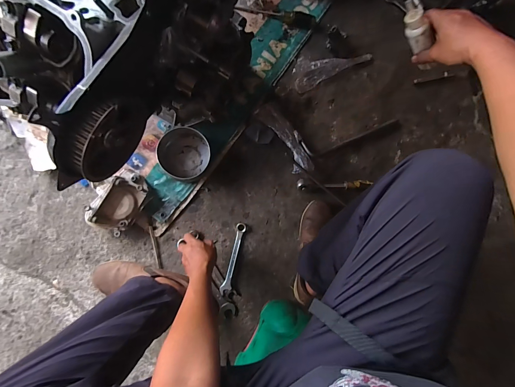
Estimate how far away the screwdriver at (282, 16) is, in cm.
81.8
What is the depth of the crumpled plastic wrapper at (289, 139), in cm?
80.8
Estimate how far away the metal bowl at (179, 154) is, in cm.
77.5
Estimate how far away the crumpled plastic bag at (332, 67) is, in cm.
83.0
